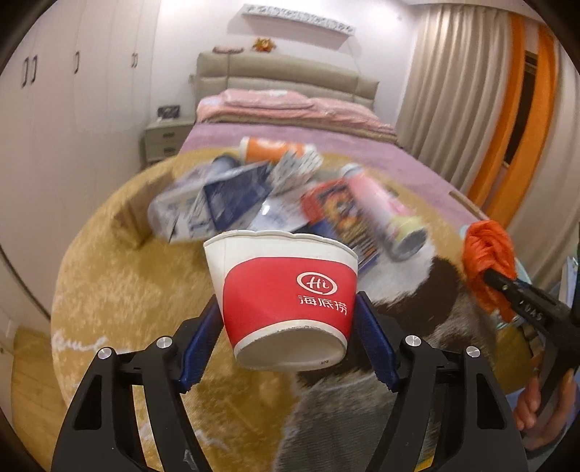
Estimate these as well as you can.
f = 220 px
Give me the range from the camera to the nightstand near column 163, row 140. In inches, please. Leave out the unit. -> 65.4
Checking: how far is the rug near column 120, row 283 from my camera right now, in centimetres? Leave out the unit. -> 16.2
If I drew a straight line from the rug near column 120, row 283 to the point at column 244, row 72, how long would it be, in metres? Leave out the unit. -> 2.143
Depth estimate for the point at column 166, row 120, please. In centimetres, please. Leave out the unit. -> 173.4
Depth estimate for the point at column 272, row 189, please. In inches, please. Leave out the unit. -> 9.1
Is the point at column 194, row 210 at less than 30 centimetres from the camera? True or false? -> True.
